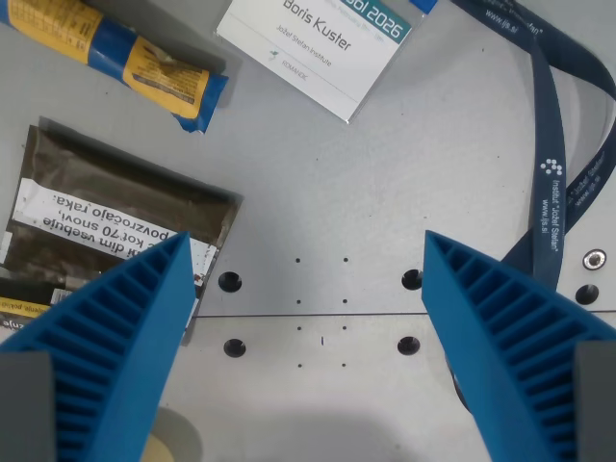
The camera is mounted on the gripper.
Locate a brown pouch and estimate the distance from the camera (centimeters).
Answer:
(126,207), 40.7 cm
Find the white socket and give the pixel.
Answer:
The camera can't see the white socket from here.
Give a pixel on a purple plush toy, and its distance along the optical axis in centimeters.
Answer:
This photo doesn't show any purple plush toy.
Guess how far the white name badge is from the lens. Answer in a sentence.
Answer:
From the viewpoint of this photo, the white name badge is 36.8 cm away.
